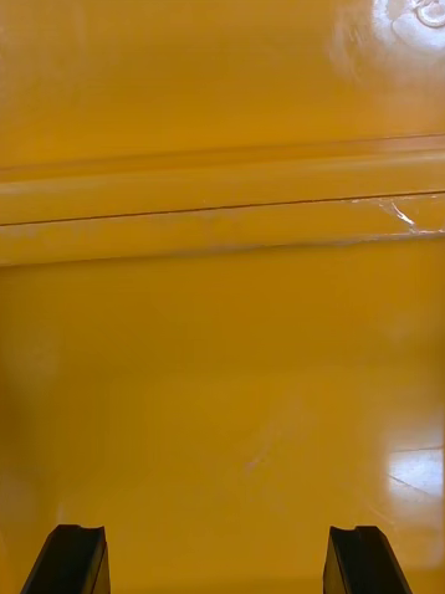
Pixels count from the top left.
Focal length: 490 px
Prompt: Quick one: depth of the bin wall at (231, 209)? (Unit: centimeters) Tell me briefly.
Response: It's 18.1 centimeters away.

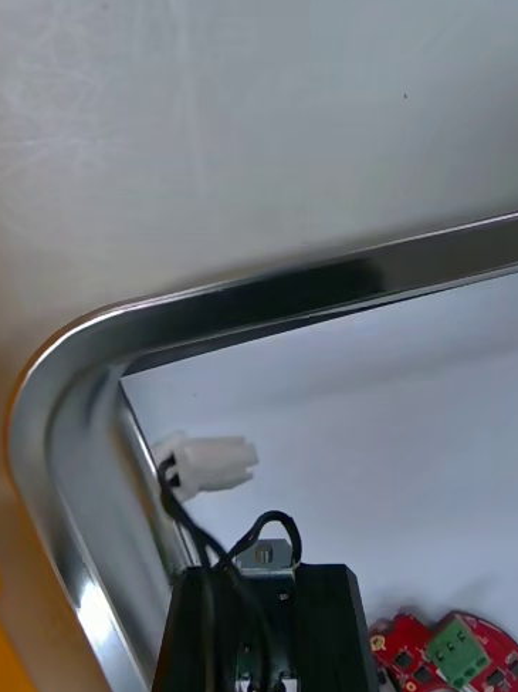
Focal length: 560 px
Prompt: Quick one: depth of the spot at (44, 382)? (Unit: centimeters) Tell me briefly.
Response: It's 12.5 centimeters away.

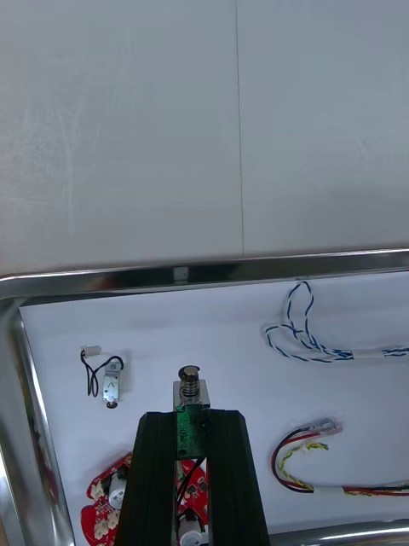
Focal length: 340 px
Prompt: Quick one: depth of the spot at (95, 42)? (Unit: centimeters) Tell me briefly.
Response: It's 16.7 centimeters away.

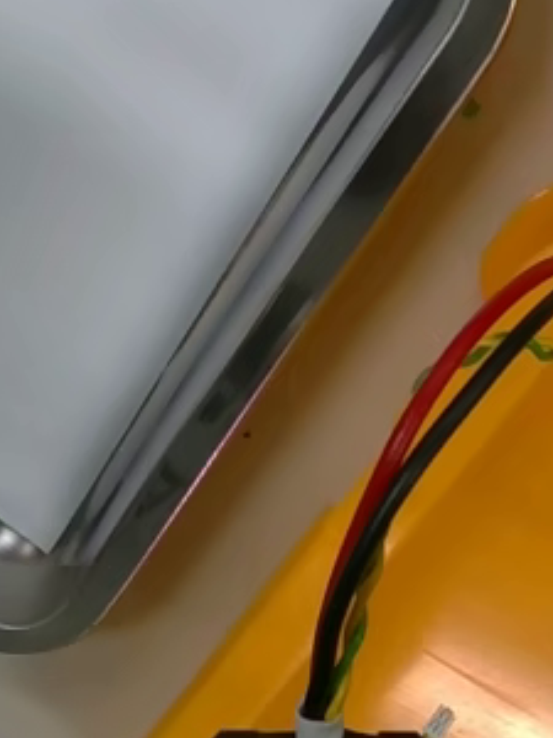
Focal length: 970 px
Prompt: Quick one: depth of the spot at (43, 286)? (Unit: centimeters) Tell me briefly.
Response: It's 27.0 centimeters away.

